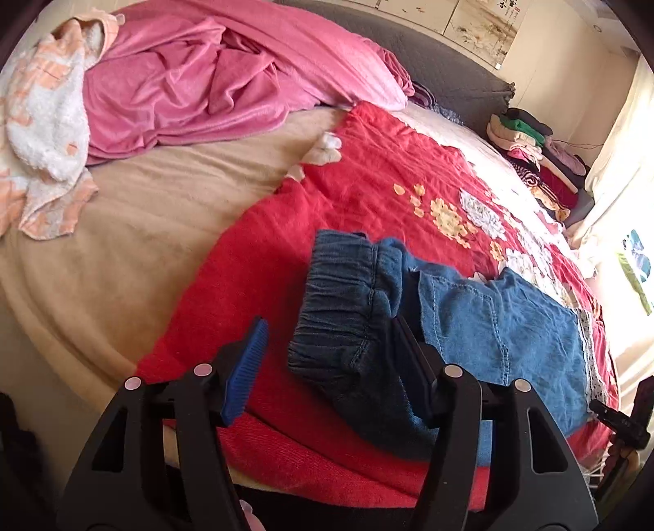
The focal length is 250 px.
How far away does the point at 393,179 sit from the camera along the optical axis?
12.67 inches

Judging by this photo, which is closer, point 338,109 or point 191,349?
point 191,349

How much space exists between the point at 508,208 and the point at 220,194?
60.1 centimetres

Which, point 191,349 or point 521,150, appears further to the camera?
point 521,150

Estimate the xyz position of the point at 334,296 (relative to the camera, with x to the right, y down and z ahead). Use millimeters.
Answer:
(4, 19, 129)

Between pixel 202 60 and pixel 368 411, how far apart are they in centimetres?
48.2

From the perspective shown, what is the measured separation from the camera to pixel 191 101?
293 millimetres

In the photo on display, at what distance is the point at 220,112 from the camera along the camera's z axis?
0.317 metres

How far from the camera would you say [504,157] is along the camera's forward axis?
4.575ft

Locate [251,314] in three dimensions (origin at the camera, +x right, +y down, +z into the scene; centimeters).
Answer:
(-4.5, 3.2, 14.3)

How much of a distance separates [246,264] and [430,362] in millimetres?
127

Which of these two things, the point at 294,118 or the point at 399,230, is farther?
the point at 294,118

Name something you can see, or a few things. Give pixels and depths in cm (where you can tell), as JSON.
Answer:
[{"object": "beige sheet", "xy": [123, 245], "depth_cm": 15.5}, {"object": "white-and-peach towel", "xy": [45, 123]}, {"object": "pink blanket", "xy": [196, 78], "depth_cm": 27.8}, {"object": "red flowered blanket", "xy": [368, 176], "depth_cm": 30.0}, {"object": "gathered elastic waistband", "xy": [339, 319], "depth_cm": 12.3}]

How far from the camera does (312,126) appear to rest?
0.448m

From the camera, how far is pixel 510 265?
305mm

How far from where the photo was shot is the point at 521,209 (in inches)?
20.89

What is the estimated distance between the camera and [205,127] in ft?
0.955

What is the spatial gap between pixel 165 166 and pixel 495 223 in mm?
509
